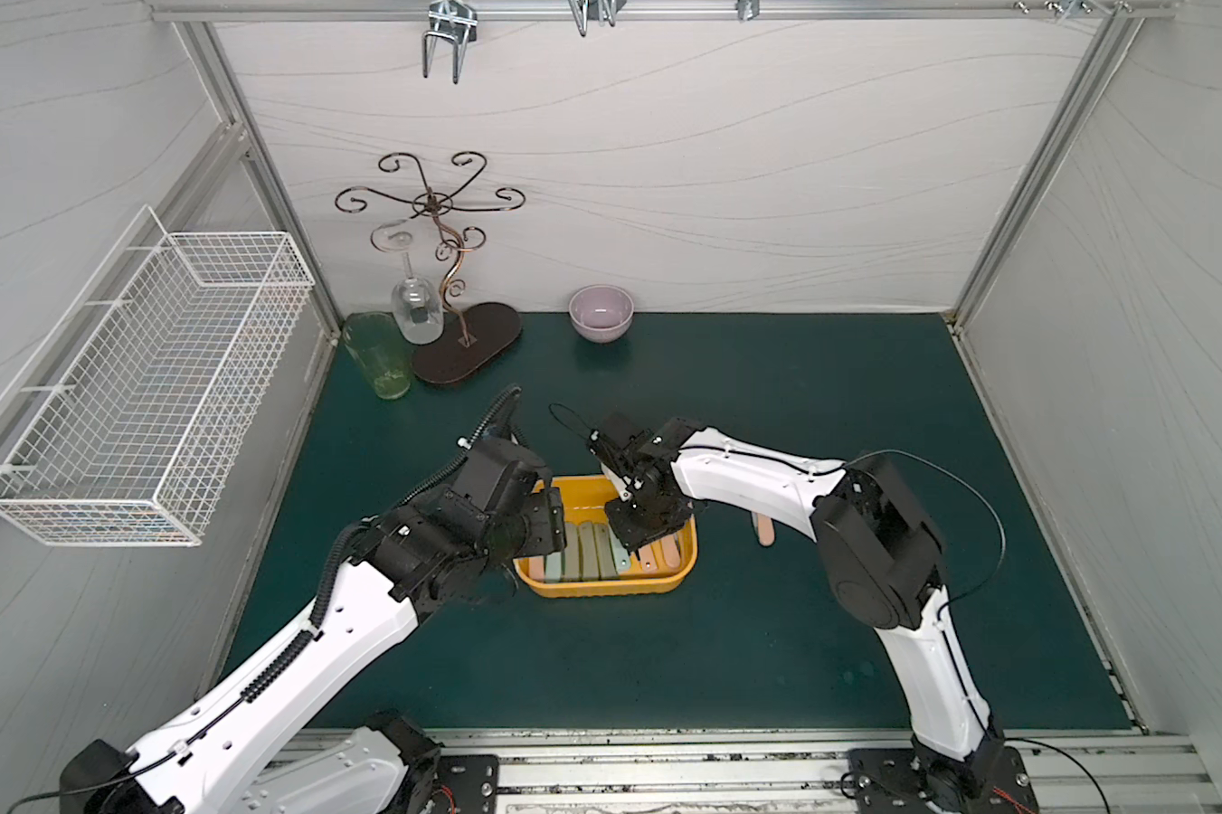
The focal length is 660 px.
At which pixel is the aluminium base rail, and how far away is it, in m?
(761, 780), 0.770 m
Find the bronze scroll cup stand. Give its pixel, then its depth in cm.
(470, 345), 117.9 cm
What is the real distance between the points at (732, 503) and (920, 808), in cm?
42.4
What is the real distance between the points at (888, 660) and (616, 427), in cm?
37.2
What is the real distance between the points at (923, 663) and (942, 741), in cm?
10.9
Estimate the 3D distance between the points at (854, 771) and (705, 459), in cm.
42.5
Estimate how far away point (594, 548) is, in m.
0.93
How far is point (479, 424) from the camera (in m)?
0.58
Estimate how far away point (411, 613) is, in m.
0.51
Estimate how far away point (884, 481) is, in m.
0.57
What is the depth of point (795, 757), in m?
0.78
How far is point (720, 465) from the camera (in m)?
0.66
